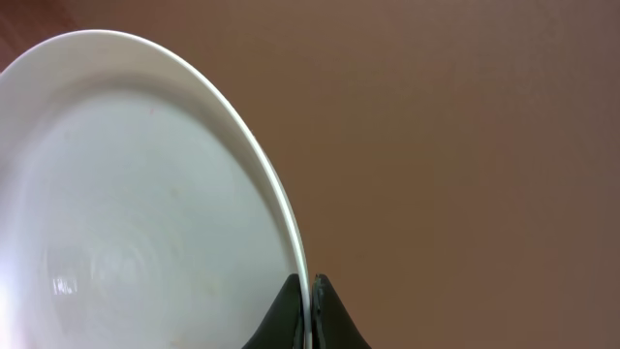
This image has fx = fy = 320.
the white plate located at (151, 250) forward offset from the jaw tips along the approach axis:
3.9cm
